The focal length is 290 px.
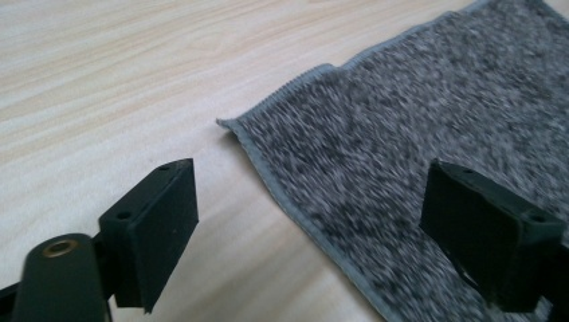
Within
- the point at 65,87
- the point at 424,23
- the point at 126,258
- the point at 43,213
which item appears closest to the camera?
the point at 126,258

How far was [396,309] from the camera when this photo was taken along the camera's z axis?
0.389 ft

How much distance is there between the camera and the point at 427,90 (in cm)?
17.3

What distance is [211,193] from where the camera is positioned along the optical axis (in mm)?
123

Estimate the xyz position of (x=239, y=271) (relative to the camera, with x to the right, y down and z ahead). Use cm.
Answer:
(-1.8, 4.3, 11.3)

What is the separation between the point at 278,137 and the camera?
5.49 inches

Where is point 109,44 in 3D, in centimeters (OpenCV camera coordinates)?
(-8.6, -5.7, 14.2)

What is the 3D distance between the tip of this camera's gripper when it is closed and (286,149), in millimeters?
29

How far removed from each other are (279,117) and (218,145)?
1.32 inches

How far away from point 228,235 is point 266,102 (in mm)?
67

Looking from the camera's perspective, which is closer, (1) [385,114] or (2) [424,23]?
(1) [385,114]

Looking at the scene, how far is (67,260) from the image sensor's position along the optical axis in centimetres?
5.7

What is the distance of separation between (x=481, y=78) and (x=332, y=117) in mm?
113

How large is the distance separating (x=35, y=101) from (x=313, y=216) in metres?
0.129

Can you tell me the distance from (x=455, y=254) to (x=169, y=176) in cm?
8.4

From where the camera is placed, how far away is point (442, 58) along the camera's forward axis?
0.187 m

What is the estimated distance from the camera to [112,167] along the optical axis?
11.9cm

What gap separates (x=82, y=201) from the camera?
112 mm

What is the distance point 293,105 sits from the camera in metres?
0.148

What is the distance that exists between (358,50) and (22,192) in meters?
0.176

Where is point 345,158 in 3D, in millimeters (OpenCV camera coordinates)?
(30, -1, 142)

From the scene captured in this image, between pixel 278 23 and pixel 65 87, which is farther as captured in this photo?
pixel 278 23

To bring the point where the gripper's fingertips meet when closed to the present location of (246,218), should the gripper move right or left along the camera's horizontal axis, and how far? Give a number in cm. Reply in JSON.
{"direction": "left", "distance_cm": 2.6}

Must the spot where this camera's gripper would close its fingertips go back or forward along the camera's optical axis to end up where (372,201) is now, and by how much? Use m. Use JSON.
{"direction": "forward", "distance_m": 0.022}

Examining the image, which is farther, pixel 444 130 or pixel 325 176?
pixel 444 130

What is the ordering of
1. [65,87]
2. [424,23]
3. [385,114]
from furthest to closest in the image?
[424,23], [385,114], [65,87]

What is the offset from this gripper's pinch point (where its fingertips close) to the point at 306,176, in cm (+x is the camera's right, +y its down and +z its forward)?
(0.1, 0.0, 2.1)
